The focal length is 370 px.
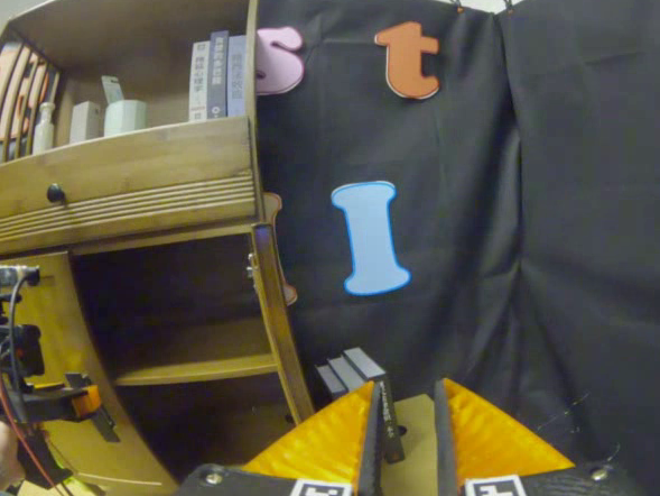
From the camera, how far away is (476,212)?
2.728 feet

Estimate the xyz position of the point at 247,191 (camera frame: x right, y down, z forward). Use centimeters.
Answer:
(-9.4, -7.0, 39.4)

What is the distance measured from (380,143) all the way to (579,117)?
47.9 cm

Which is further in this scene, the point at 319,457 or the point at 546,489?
the point at 319,457

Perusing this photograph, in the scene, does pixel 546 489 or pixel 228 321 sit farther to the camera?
pixel 228 321

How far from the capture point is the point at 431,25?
0.860 m

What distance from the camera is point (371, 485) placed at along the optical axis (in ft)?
0.236

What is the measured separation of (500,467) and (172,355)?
59.4cm

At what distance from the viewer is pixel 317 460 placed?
8.6 cm

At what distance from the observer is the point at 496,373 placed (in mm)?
873

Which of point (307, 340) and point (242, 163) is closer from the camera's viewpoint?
point (242, 163)

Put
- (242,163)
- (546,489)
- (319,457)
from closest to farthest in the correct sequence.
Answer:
(546,489) → (319,457) → (242,163)

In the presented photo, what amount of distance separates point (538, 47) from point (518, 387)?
1069 mm

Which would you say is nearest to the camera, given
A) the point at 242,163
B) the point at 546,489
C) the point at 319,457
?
the point at 546,489

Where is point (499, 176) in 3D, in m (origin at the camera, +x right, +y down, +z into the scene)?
(0.427, -0.208, 0.830)

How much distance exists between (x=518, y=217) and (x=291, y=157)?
1.923 feet

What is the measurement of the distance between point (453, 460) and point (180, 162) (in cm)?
40.4

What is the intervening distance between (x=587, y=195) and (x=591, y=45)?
16.02 inches

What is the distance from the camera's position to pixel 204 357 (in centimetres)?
53.6

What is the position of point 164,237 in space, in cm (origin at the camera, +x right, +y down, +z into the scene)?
(-18.8, -1.2, 37.8)

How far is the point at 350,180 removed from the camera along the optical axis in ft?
2.710

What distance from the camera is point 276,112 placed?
2.682ft

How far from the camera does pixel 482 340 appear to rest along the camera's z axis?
853 mm
